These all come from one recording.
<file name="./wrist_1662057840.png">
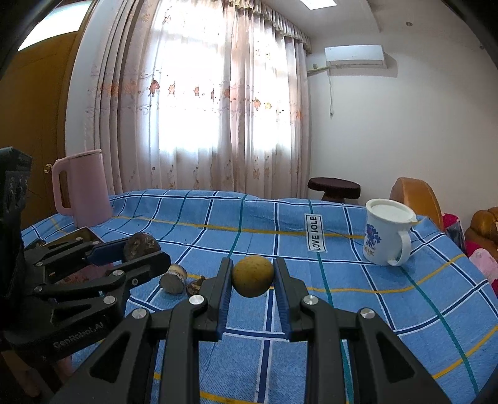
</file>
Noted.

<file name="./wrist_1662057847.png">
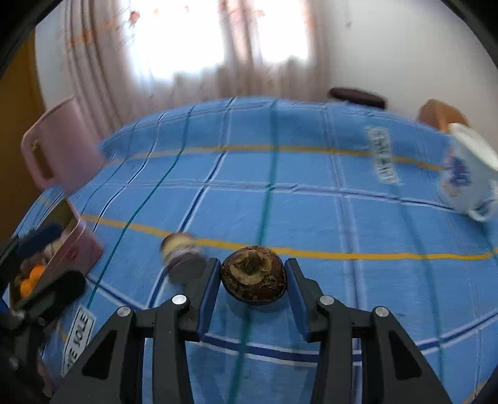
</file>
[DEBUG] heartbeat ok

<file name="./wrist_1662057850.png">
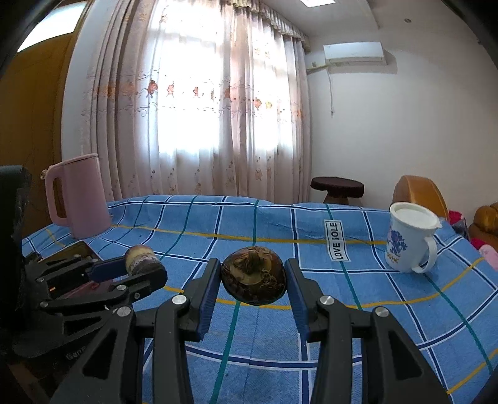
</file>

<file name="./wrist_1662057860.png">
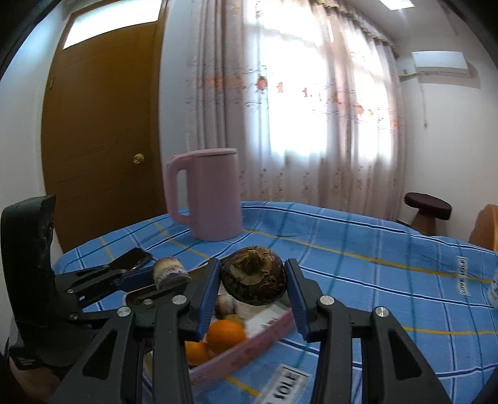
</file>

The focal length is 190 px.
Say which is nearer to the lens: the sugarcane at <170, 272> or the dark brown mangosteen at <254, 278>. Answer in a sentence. The dark brown mangosteen is closer.
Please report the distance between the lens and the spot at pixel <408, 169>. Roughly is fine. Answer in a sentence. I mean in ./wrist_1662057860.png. The camera is 1.76 m from the spot at pixel <408, 169>.
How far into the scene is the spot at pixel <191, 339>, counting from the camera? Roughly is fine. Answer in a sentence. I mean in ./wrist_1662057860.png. I'd estimate 0.06 m.
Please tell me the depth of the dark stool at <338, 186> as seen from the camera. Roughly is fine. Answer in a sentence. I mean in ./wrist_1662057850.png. The dark stool at <338, 186> sits about 1.80 m away.
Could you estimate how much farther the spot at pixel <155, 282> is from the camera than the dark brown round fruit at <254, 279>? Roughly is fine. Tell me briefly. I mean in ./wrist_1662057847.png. Estimated 0.04 m.
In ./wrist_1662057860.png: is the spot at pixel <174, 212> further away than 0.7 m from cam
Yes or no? no
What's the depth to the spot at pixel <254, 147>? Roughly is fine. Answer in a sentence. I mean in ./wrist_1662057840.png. The depth is 1.71 m.
